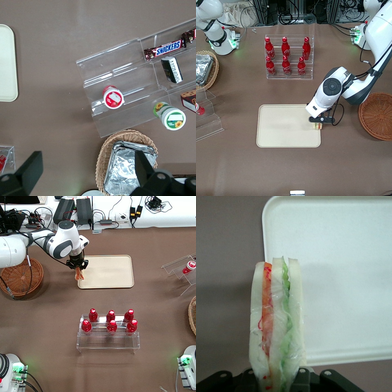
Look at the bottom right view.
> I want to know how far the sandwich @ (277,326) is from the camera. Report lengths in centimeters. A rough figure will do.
13 cm.
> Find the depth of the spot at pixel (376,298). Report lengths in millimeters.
265 mm.
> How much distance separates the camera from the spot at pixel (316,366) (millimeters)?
267 mm.
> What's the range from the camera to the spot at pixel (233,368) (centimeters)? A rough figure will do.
27 cm.
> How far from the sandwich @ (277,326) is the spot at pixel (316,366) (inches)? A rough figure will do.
7 in.
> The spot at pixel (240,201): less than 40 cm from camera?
Yes.
